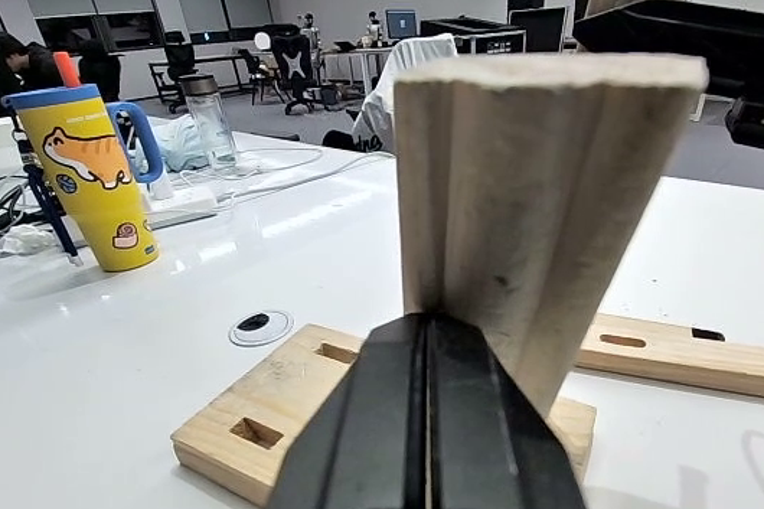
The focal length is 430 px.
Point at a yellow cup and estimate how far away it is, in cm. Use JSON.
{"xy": [68, 124], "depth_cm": 46.4}
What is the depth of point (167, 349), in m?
0.398
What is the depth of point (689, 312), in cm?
39.1
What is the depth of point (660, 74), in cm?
7.0
